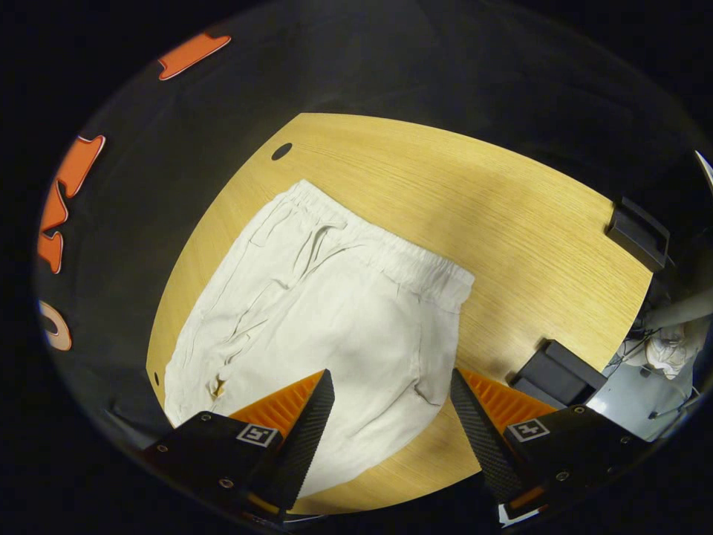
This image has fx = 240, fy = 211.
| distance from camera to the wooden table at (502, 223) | 7.6 in |
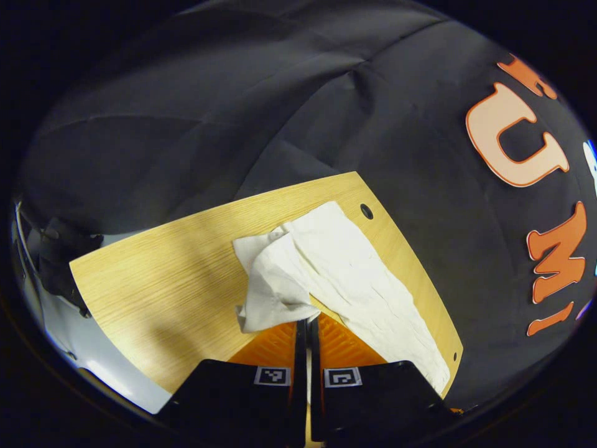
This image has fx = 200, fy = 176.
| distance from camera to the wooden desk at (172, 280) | 7.7 in |
